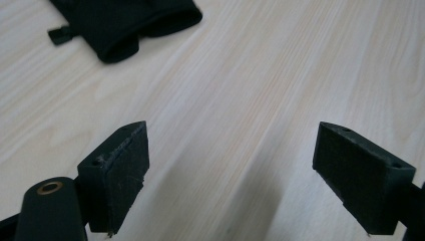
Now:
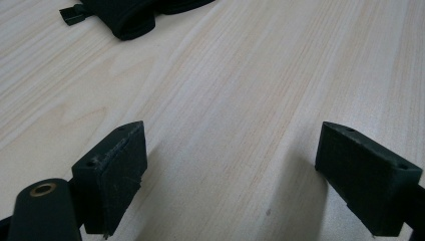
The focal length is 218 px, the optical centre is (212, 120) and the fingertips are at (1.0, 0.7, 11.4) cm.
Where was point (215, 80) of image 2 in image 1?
[195, 102]
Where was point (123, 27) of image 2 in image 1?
[109, 52]
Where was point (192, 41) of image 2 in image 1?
[173, 66]
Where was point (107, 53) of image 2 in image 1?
[93, 77]
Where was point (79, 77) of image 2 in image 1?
[66, 101]
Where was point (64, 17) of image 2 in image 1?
[52, 38]
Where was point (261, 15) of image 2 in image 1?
[238, 42]
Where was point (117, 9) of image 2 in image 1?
[106, 35]
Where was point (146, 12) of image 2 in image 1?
[132, 38]
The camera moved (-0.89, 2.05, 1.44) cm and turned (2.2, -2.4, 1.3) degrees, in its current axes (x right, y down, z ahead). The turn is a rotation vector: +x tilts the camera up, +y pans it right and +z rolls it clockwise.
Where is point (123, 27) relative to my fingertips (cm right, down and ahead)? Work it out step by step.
Match in image 1: (109, 52)
Lens distortion: small
Without the rotation = (109, 52) rotated by (-2.2, 2.4, -1.3) degrees = (120, 64)
Disparity in y = 64 - 27 = 37 px
Pixels from centre = 64 - 120 = -56 px
Depth = (focal length × move down - pixels from centre × move ahead) / disparity = (218 × 2.05 - (-56) × 1.44) / 37 = (446.9 - (-80.64)) / 37 = 527.54 / 37 = 14.3 cm
Right of the camera = (x - centre x) × depth / focal length = (123 - 212) × 14.3 / 218 = -5.8 cm
Down from the camera = (y - centre y) × depth / focal length = (27 - 120) × 14.3 / 218 = -6.1 cm
Offset = (right, down, depth) - fingertips = (-5.8, -6.1, 14.3) - (1.0, 0.7, 11.4) = (-6.8, -6.8, 2.9) cm
Between the fingers? no
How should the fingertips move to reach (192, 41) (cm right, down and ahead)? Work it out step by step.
Match in image 1: (173, 66)
Lens distortion: small
Without the rotation = (173, 66) rotated by (-2.2, 2.4, -1.3) degrees = (182, 76)
Disparity in y = 76 - 41 = 35 px
Pixels from centre = 76 - 120 = -44 px
Depth = (focal length × move down - pixels from centre × move ahead) / disparity = (218 × 2.05 - (-44) × 1.44) / 35 = (446.9 - (-63.36)) / 35 = 510.26 / 35 = 14.6 cm
Right of the camera = (x - centre x) × depth / focal length = (192 - 212) × 14.6 / 218 = -1.3 cm
Down from the camera = (y - centre y) × depth / focal length = (41 - 120) × 14.6 / 218 = -5.3 cm
Offset = (right, down, depth) - fingertips = (-1.3, -5.3, 14.6) - (1.0, 0.7, 11.4) = (-2.3, -6.0, 3.2) cm
Between the fingers? no
